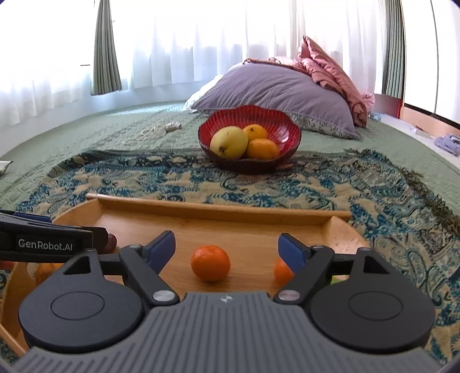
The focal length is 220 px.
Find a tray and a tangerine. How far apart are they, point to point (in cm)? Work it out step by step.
Tray: pixel (248, 233), depth ≈ 24.3 cm
Tangerine: pixel (210, 262), depth ≈ 17.8 cm
Gap in the image plane ≈ 4.0 cm
Depth gap = 24.3 - 17.8 = 6.5 cm
Distance = sqrt(gap in the image plane^2 + depth gap^2) = sqrt(4.0^2 + 6.5^2) = 7.6 cm
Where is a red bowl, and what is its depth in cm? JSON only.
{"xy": [285, 134], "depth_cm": 44.8}
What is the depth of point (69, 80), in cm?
104.3
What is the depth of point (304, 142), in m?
0.583
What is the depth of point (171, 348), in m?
0.037
